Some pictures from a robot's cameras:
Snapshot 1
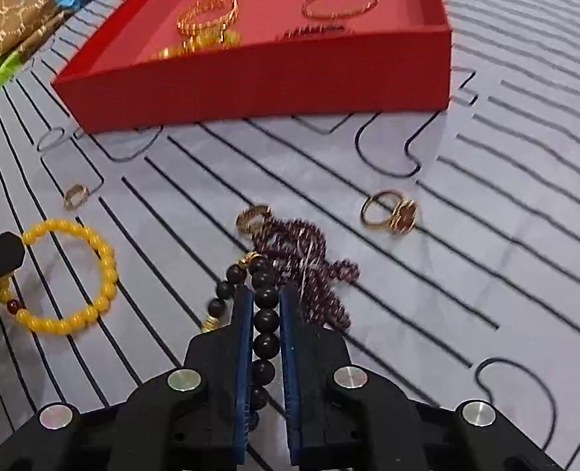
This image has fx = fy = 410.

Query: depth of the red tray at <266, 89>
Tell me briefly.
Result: Close to 208 mm.
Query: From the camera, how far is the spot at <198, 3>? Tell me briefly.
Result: I'd say 331 mm.
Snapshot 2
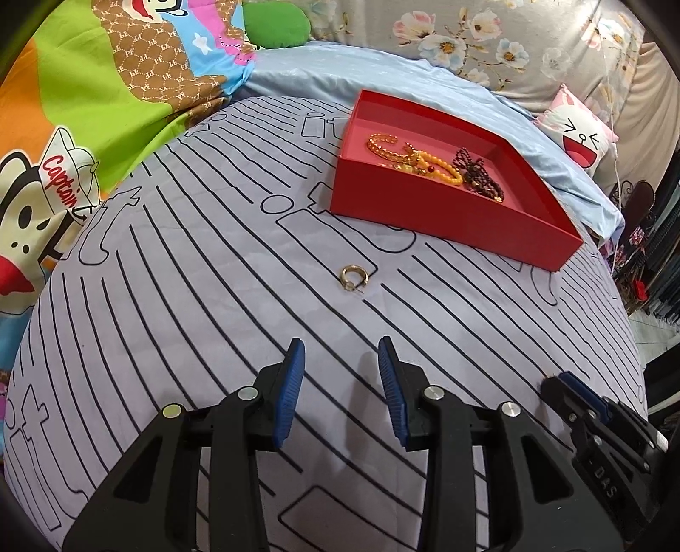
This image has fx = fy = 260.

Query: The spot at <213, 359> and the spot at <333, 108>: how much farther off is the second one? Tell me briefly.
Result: Roughly 241 mm farther from the camera.
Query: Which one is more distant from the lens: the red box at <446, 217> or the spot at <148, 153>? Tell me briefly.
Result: I think the spot at <148, 153>.
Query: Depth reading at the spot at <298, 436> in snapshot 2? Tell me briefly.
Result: Roughly 104 mm from the viewpoint.
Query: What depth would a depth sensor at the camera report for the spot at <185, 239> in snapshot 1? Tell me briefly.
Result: Roughly 194 mm from the viewpoint.
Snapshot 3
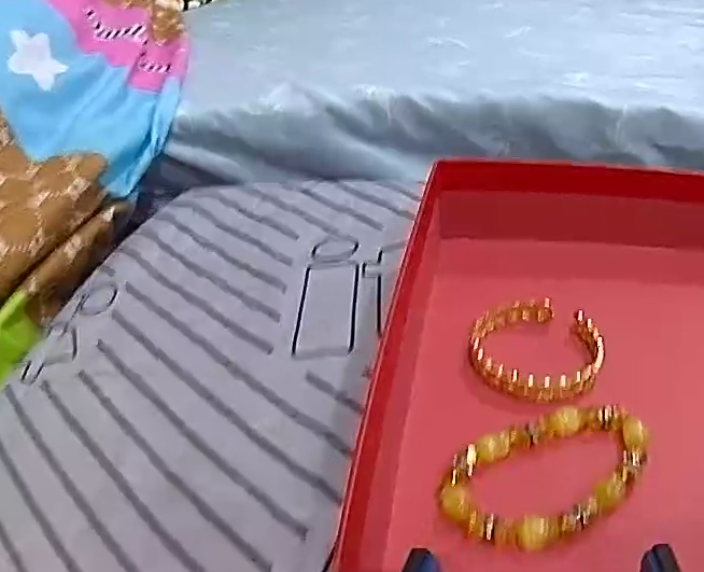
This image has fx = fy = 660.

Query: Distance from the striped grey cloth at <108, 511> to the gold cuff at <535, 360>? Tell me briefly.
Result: 190 mm or so.
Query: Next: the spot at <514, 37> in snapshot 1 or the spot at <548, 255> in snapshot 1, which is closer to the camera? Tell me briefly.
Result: That would be the spot at <548, 255> in snapshot 1.
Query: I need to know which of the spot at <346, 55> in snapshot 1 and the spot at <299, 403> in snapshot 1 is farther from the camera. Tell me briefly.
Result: The spot at <346, 55> in snapshot 1 is further away.
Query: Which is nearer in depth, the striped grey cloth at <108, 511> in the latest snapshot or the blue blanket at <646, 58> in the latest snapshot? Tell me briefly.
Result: The striped grey cloth is the nearer one.
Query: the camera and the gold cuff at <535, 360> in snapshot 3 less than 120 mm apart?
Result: no
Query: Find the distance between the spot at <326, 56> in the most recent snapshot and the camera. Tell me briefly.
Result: Looks like 578 mm.
